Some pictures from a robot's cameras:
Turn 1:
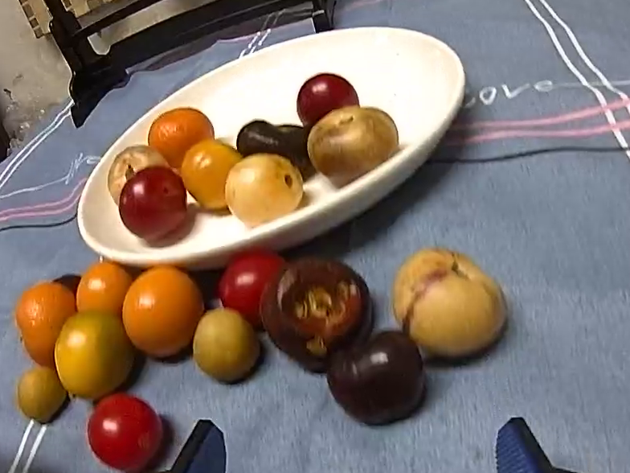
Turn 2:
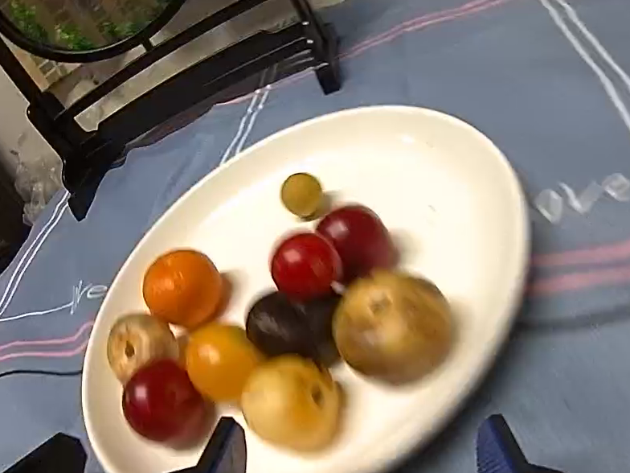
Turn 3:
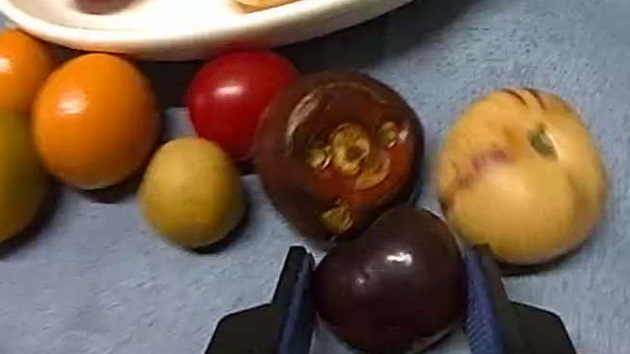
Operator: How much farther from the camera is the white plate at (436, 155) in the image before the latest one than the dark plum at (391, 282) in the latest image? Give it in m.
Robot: 0.150m
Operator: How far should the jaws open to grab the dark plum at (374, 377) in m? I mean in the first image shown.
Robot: 0.031m
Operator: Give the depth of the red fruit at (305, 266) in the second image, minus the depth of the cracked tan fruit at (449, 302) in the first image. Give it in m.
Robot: 0.045m
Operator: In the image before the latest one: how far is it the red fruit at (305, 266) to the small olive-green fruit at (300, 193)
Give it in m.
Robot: 0.094m
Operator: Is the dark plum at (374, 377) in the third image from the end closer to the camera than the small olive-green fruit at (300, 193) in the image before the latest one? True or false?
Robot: true
